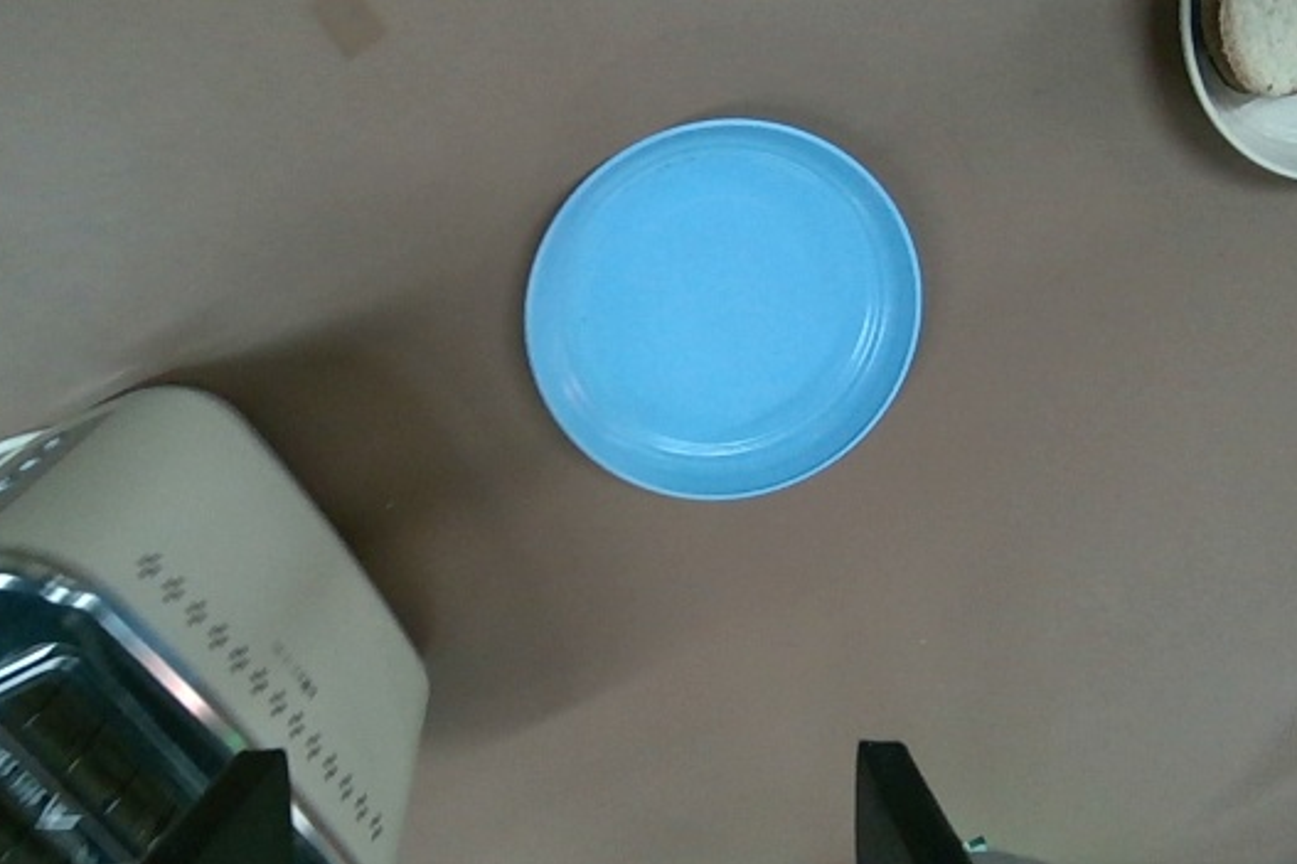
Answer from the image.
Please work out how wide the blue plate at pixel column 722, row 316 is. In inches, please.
7.9in wide.
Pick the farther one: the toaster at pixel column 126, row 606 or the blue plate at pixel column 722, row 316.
It's the blue plate.
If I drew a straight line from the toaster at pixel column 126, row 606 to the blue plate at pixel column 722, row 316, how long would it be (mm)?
~298mm
